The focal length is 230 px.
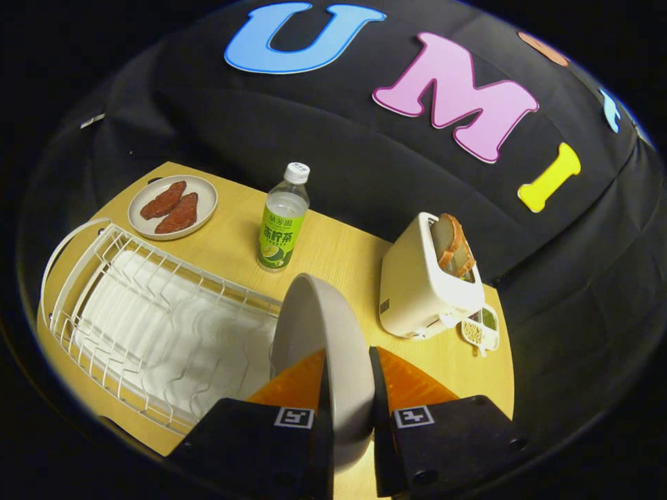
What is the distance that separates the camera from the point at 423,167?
49.9 centimetres

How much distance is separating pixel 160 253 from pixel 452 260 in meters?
0.470

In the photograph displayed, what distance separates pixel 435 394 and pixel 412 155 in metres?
0.548

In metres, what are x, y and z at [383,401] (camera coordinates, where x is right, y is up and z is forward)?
(0.020, -0.074, 0.075)

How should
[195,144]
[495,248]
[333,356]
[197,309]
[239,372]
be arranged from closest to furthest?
[333,356]
[239,372]
[197,309]
[195,144]
[495,248]

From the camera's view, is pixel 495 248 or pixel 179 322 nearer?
pixel 179 322

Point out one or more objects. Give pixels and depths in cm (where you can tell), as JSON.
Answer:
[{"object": "desk", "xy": [348, 250], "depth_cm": 50.4}, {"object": "rack", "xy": [133, 326]}, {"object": "toaster", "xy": [421, 291], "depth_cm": 30.3}, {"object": "bottle", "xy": [282, 223], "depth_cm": 30.5}, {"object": "plate", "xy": [321, 334]}]

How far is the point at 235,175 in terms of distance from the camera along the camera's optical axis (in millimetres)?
568

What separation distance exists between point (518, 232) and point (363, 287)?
2.095ft

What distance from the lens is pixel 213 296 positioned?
0.318m

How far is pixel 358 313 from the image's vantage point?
40.2 cm

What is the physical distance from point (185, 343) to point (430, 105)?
0.686 metres

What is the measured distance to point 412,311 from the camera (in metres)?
0.323

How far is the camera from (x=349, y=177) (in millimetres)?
548

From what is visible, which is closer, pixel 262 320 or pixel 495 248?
pixel 262 320

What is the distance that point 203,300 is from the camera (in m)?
0.308

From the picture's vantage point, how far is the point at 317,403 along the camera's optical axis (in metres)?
0.075

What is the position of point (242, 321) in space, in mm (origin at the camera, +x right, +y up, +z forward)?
(-139, -122, 310)
